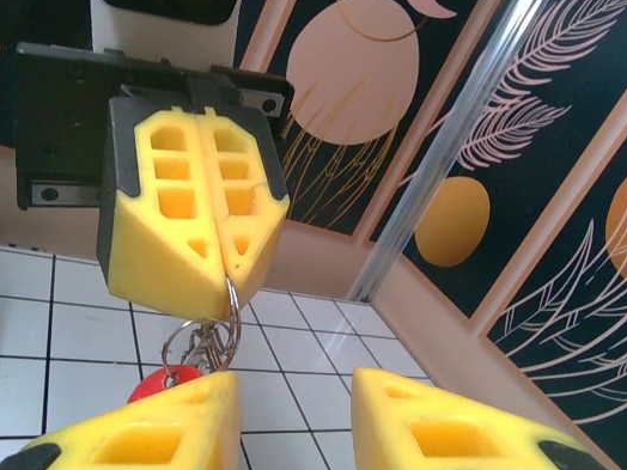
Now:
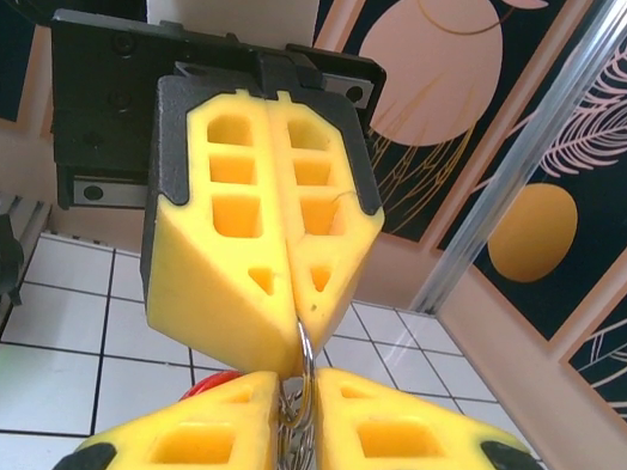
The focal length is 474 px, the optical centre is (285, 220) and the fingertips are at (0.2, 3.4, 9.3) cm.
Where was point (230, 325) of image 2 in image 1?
[174, 284]
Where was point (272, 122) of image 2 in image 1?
[201, 132]
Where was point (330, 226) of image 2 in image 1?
[249, 209]
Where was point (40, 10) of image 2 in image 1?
out of view
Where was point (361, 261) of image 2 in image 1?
[272, 234]
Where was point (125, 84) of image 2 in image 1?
[78, 103]
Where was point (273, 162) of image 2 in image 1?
[203, 162]
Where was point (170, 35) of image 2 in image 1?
[115, 62]
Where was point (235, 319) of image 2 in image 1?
[178, 279]
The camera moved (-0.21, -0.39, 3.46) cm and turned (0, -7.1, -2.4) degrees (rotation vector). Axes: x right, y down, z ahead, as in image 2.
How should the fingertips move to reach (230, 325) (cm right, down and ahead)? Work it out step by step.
Match in image 1: (174, 284)
Lens distortion: small
With the camera's turn undone = (174, 284) rotated by (0, 7.1, 2.4) degrees = (232, 279)
Parallax in y = 279 - 325 = -46 px
Pixels from centre = 279 - 220 = 59 px
Depth = (focal length * move down - pixels from centre * move ahead) / parallax = (474 * (-0.39) - 59 * 3.46) / (-46) = (-184.86 - 204.14) / (-46) = -389 / (-46) = 8.5 cm
Right of the camera = (x - centre x) * depth / focal length = (230 - 285) * 8.5 / 474 = -1.0 cm
Down from the camera = (y - centre y) * depth / focal length = (325 - 220) * 8.5 / 474 = 1.9 cm
Offset = (right, down, depth) - fingertips = (-1.0, 1.9, 8.5) - (0.2, 3.4, 9.3) = (-1.2, -1.5, -0.8) cm
Is that point where the fingertips would close? maybe
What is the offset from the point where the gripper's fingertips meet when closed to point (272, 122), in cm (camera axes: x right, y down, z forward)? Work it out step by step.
Match in image 1: (201, 132)
Lens distortion: small
With the camera's turn undone = (201, 132) rotated by (0, 7.1, 2.4) degrees = (264, 131)
Parallax in y = 131 - 122 = 9 px, too small to triangulate
Estimated depth ~ 11.7 cm
Right of the camera = (x - centre x) * depth / focal length = (272 - 285) * 11.7 / 474 = -0.3 cm
Down from the camera = (y - centre y) * depth / focal length = (122 - 220) * 11.7 / 474 = -2.4 cm
Offset = (right, down, depth) - fingertips = (-0.3, -2.4, 11.7) - (0.2, 3.4, 9.3) = (-0.5, -5.8, 2.4) cm
Is that point where the fingertips would close? no
